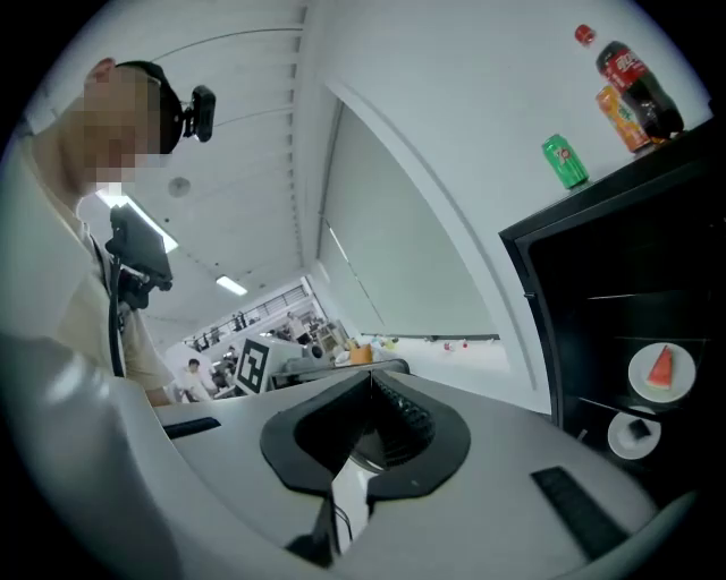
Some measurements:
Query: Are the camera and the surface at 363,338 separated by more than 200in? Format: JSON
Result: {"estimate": false}
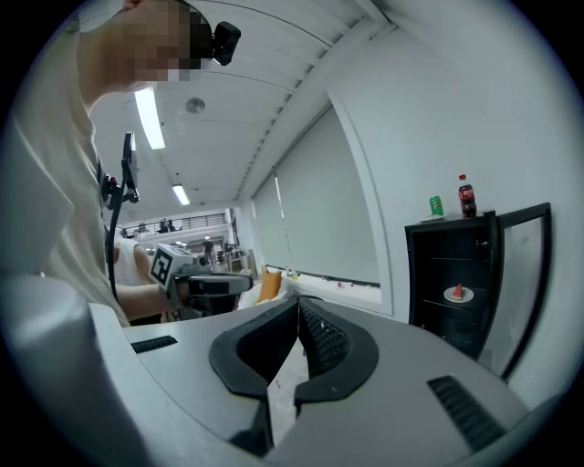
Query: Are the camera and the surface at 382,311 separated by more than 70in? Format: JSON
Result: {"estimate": false}
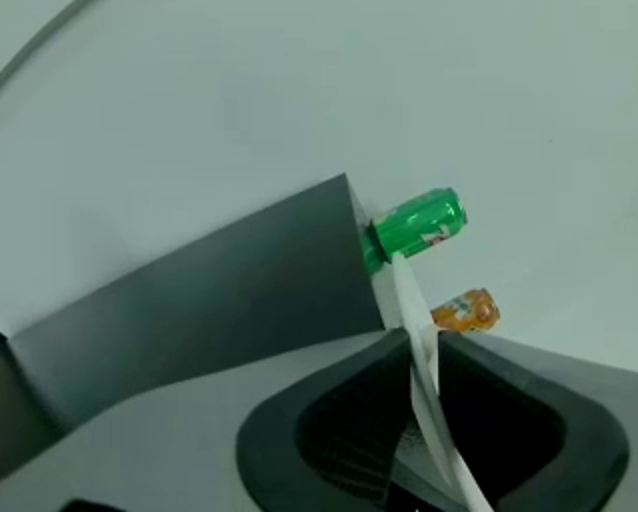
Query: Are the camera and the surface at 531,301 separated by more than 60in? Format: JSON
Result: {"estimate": false}
